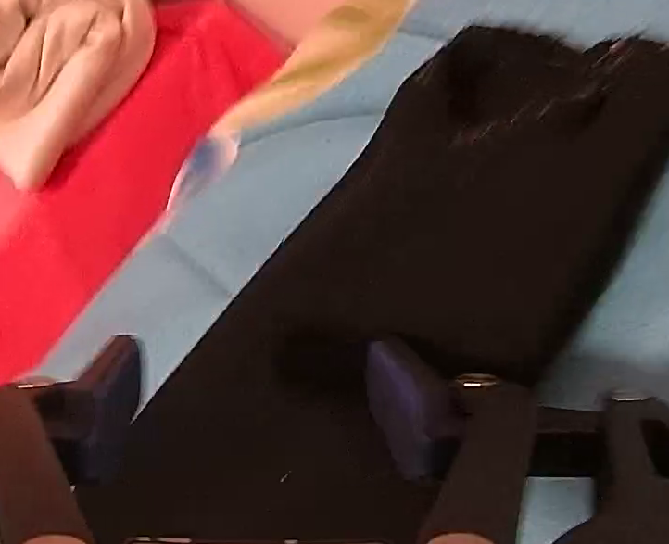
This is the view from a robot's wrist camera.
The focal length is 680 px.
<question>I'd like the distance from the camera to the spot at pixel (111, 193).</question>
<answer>662 mm</answer>
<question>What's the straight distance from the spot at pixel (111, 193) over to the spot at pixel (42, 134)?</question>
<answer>91 mm</answer>
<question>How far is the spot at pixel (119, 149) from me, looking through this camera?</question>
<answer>660 mm</answer>
